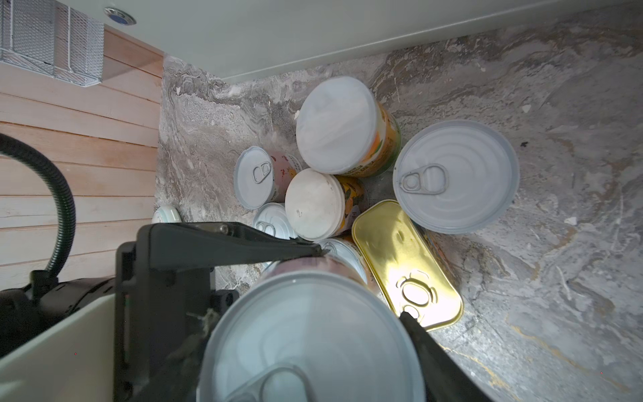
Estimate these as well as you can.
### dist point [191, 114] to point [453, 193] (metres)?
0.520

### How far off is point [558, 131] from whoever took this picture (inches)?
6.7

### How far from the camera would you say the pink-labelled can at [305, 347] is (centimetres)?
7.3

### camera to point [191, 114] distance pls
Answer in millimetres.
498

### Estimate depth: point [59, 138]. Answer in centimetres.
50.4

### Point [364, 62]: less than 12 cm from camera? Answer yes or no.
no

